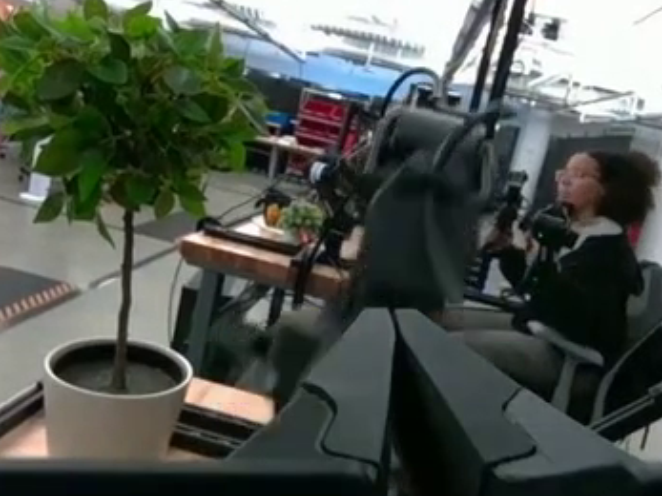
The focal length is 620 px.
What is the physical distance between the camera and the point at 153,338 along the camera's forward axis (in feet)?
10.359

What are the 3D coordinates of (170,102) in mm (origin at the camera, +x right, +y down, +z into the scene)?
(-121, -111, 467)

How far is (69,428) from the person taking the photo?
1.809 feet

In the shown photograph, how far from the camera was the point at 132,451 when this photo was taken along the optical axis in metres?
0.566

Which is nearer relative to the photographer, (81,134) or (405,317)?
(405,317)

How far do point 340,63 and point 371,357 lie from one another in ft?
18.359

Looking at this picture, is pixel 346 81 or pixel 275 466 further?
pixel 346 81

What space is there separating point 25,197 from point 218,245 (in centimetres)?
435.1

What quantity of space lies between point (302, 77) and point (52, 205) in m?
5.196

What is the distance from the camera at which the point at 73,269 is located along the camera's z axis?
4036 millimetres

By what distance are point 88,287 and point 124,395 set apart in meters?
3.546

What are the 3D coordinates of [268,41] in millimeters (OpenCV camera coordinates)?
(-554, -1830, 5418)

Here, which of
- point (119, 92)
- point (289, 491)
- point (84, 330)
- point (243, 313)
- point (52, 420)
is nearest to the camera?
point (289, 491)

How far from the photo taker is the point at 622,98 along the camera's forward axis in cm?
504.1

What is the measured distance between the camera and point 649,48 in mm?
4923

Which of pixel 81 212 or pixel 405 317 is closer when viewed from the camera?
pixel 405 317

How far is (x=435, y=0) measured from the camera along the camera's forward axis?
5.192m

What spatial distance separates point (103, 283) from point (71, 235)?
110.2cm

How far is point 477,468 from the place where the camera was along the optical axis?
0.062 m

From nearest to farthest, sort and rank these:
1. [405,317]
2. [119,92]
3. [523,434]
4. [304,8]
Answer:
[523,434] < [405,317] < [119,92] < [304,8]

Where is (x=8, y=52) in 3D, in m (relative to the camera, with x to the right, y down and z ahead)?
(-0.241, -0.146, 0.460)

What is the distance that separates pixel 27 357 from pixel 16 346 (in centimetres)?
14.5

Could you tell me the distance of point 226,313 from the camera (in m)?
2.084
